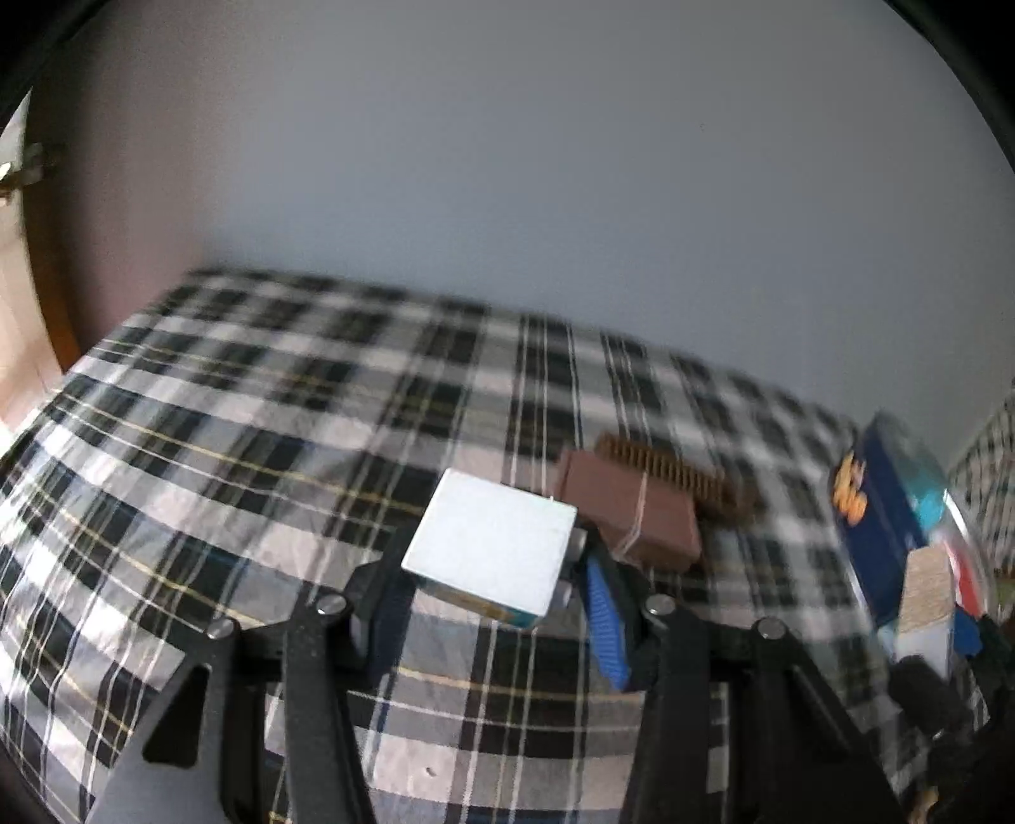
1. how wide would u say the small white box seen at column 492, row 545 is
3.8 centimeters
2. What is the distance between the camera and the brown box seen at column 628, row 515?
15.8 centimeters
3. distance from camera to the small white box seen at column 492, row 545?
9.5 centimeters
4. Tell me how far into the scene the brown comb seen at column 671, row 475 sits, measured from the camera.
19.2 centimeters
